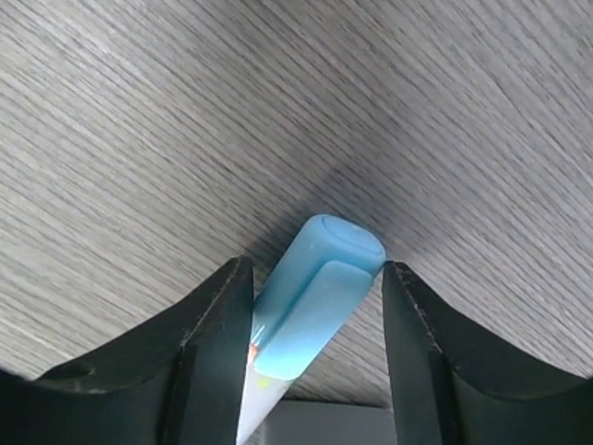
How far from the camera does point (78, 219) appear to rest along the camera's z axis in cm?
14.6

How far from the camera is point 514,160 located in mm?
141

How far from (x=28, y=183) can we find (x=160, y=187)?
32mm

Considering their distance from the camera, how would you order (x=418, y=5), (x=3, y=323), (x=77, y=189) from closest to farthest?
(x=418, y=5)
(x=77, y=189)
(x=3, y=323)

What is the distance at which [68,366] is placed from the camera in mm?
78

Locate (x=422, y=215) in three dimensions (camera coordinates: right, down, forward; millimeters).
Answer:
(34, -2, 149)

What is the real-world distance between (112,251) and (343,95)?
7.3cm

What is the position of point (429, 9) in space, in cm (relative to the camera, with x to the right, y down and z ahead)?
(2.9, -4.7, 12.1)

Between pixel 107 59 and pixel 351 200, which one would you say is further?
pixel 351 200

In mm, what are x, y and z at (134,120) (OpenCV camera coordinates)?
(-38, -24, 133)

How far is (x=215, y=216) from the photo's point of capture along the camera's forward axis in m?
0.147

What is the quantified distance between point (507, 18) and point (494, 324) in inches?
3.60

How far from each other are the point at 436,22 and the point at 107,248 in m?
0.100

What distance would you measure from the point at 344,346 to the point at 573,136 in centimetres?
8.8

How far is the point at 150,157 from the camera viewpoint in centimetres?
13.8

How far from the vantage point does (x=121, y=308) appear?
161mm

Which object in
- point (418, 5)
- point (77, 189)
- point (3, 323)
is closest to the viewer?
point (418, 5)

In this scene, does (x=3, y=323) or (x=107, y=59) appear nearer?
(x=107, y=59)

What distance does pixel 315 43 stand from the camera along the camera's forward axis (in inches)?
4.90

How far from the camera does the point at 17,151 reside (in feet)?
0.446

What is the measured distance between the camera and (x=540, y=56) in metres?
0.127

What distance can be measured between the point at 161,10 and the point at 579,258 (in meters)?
0.129

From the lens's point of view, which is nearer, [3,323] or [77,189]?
[77,189]
